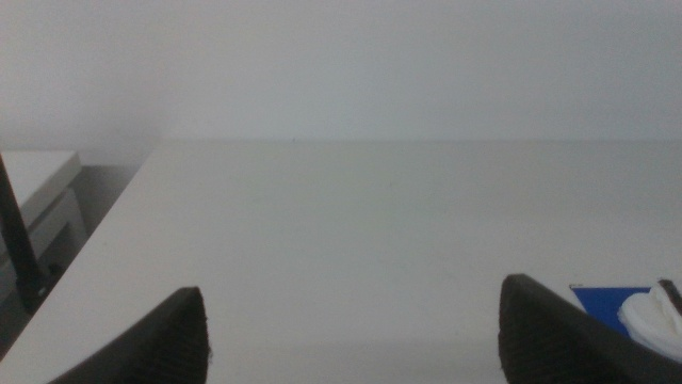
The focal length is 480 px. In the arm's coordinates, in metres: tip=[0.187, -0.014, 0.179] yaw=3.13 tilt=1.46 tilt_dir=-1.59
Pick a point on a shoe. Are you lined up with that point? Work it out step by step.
Shoe: at (659, 319)
Where the gripper would land if lowered straight down: below the image
Error right in the image: about 0.226 m
Error up in the image: about 0.170 m
Image right, in the arm's axes = (cos(yaw), sin(yaw)) = (cos(3.13), sin(3.13)) = (-1.000, 0.012)
Image up, in the arm's axes = (-sin(yaw), cos(yaw)) = (-0.012, -1.000)
Move = error right * image right + error up * image up = 0.226 * (-1.000, 0.012) + 0.170 * (-0.012, -1.000) = (-0.228, -0.167) m
Target = tip + move = (0.187, -0.014) + (-0.228, -0.167) = (-0.041, -0.181) m
Distance to move = sqrt((-0.228)^2 + (-0.167)^2) = 0.283 m
Lined up (within 0.02 m)? 0.283 >= 0.02, so no
